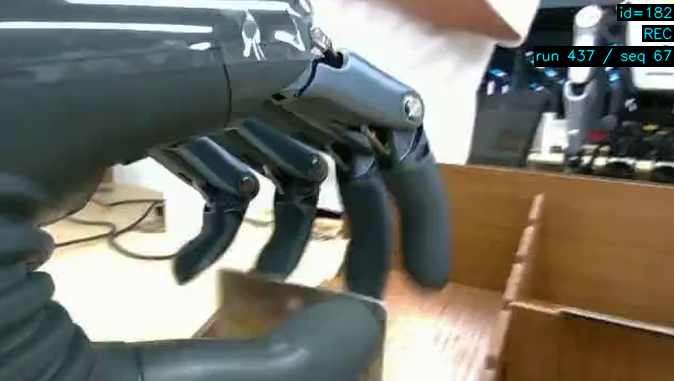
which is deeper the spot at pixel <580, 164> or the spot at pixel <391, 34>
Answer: spot at pixel <580, 164>
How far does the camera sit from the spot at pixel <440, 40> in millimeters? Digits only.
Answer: 691
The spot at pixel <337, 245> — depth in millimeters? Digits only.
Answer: 566
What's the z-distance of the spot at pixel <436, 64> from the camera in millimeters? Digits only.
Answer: 697
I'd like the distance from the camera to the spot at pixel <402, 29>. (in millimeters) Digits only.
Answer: 685
